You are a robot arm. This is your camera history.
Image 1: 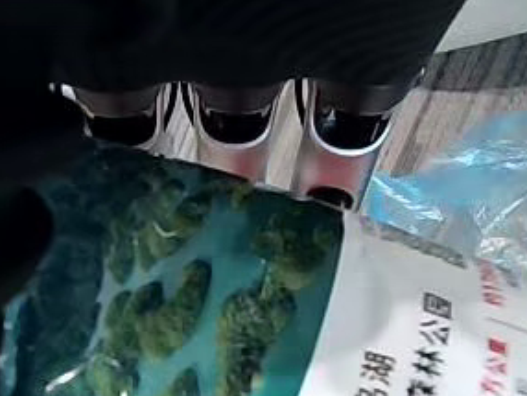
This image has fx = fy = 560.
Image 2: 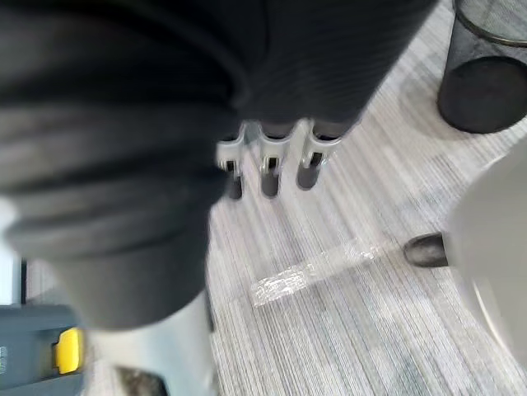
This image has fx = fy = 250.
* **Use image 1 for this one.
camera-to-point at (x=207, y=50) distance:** 7 centimetres.
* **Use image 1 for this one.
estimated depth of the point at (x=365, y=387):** 8 centimetres.
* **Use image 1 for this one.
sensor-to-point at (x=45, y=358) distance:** 8 centimetres.
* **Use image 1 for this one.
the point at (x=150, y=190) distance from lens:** 9 centimetres.
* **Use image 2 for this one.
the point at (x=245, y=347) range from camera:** 61 centimetres.
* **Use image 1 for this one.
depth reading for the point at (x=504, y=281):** 10 centimetres.
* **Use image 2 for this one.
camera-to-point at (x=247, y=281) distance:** 65 centimetres.
